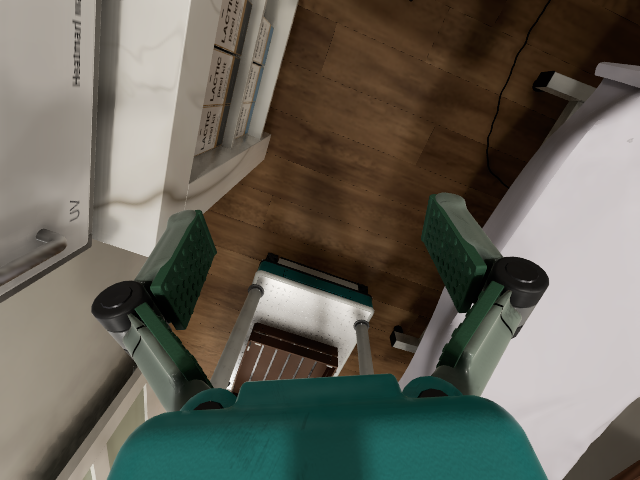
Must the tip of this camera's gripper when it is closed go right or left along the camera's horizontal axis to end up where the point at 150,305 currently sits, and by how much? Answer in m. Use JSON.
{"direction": "left", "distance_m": 0.053}

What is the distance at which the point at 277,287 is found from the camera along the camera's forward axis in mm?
1359

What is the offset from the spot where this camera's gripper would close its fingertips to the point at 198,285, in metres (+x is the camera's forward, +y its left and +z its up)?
(-0.014, 0.048, -0.026)

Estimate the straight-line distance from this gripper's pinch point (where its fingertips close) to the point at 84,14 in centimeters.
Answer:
37.9

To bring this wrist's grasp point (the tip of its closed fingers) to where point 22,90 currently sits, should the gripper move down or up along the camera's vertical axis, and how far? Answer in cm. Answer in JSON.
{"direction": "up", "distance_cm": 13.1}

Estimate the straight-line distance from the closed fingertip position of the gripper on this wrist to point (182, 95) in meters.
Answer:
0.40

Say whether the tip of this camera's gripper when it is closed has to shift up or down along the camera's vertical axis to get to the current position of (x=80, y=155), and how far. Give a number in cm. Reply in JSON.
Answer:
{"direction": "up", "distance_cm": 9.8}

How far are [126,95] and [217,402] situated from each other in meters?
0.49

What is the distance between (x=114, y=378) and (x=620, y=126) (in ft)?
7.09

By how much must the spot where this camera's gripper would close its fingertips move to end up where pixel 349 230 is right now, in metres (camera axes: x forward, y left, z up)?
(1.346, -0.146, 0.039)

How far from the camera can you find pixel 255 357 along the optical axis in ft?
5.02

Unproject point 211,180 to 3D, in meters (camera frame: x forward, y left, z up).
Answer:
(0.698, 0.251, 0.138)

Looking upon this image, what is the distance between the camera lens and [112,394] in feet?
5.28

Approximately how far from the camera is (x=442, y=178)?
1.35m

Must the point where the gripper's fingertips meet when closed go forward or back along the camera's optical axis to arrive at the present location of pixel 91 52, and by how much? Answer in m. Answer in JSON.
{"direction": "forward", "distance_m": 0.203}

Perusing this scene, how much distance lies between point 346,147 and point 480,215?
0.71 m

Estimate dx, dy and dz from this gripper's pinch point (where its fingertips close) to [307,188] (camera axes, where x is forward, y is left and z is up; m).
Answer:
(1.265, 0.057, 0.232)

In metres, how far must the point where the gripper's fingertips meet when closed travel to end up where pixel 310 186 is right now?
1.28

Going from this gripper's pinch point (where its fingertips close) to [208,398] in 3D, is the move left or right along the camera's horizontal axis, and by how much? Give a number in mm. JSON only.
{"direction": "left", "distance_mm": 23}

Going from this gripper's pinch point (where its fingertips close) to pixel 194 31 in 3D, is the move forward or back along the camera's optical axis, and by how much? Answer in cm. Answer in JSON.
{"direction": "forward", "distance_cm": 26.3}
